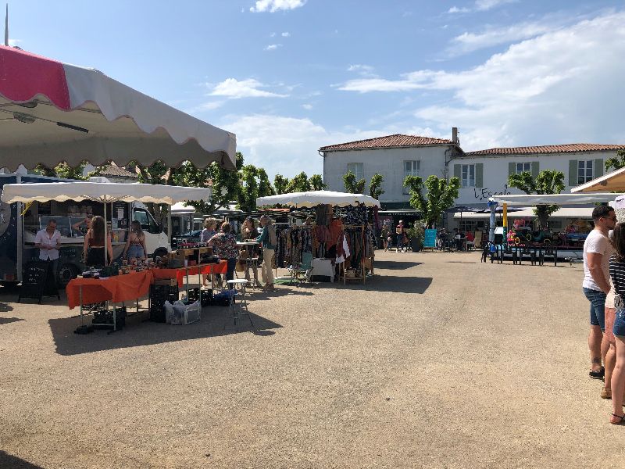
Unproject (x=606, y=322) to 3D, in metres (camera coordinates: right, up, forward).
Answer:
(2.64, -0.79, 4.64)

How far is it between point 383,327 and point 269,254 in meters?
4.70

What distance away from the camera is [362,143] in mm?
39750

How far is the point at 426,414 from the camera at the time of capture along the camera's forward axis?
4.23m

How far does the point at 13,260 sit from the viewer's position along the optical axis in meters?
11.2

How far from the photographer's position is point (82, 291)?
25.3 ft

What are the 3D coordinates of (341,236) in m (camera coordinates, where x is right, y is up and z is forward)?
(0.73, -0.05, 12.88)

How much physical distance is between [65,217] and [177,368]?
8082 mm

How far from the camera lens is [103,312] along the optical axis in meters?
7.77

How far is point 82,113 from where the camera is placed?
4.14 meters

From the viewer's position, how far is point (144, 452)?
3.55 metres

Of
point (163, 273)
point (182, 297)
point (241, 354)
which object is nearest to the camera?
point (241, 354)

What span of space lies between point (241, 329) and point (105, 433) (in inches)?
144

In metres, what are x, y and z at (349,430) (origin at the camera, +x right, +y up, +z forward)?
(0.28, -1.48, 3.92)

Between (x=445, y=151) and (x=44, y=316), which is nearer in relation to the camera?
(x=44, y=316)

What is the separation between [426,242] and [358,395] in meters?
25.3

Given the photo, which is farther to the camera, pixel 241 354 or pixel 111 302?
pixel 111 302

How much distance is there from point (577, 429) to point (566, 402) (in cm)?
60

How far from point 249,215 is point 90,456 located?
18.9 meters

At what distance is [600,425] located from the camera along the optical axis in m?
4.00

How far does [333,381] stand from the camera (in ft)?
16.7

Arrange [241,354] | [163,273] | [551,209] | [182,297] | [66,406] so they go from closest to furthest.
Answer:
[66,406] < [241,354] < [163,273] < [182,297] < [551,209]

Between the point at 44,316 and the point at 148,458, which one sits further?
the point at 44,316
